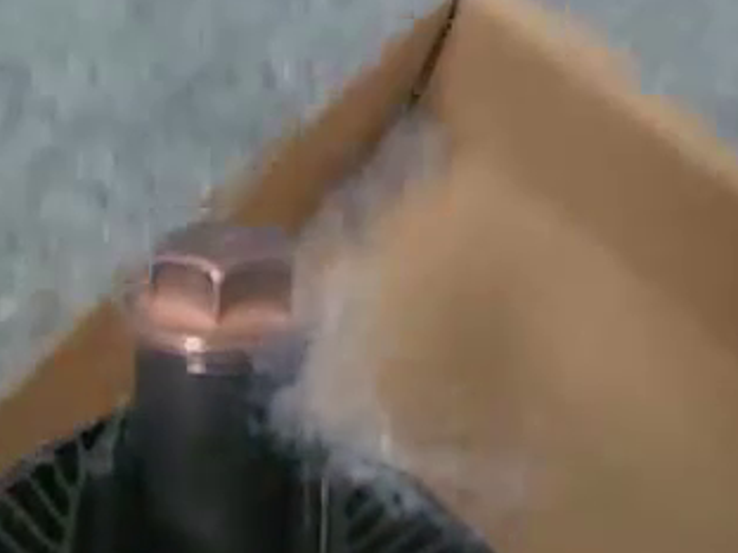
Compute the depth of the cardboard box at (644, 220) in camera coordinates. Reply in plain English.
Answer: 23.2 cm.
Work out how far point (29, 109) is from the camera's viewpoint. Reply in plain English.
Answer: Approximately 24.7 cm.
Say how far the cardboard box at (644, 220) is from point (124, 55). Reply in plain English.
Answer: They're about 12.7 cm apart.
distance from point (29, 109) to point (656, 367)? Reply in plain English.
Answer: ~15.3 cm
